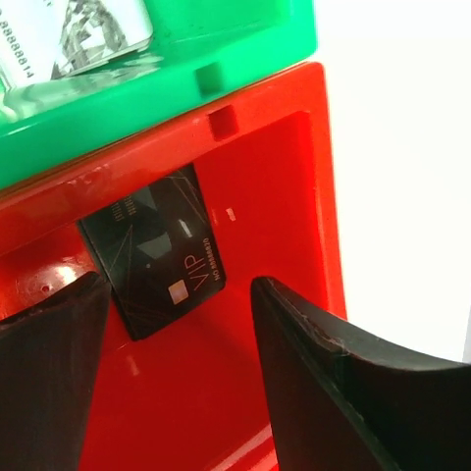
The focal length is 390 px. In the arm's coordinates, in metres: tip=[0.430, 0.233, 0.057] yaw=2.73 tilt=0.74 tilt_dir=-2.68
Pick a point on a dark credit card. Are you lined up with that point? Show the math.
Dark credit card: pixel (152, 244)
Going straight down, the gripper lands at: (147, 255)
Error right in the picture ≈ 0.002 m
Error up in the picture ≈ 0.004 m
Picture right, in the arm's axes = (cos(yaw), sin(yaw)) = (cos(2.73), sin(2.73)) = (-0.916, 0.400)
Picture up, in the arm's axes = (-sin(yaw), cos(yaw)) = (-0.400, -0.916)
Move = error right × picture right + error up × picture up = 0.002 × (-0.916, 0.400) + 0.004 × (-0.400, -0.916) = (-0.003, -0.003) m
Goal = tip + move = (0.430, 0.233) + (-0.003, -0.003) = (0.427, 0.230) m
Distance to move = √((-0.003)² + (-0.003)²) = 0.004 m
Lined up (within 0.02 m)? 0.004 < 0.02, so yes
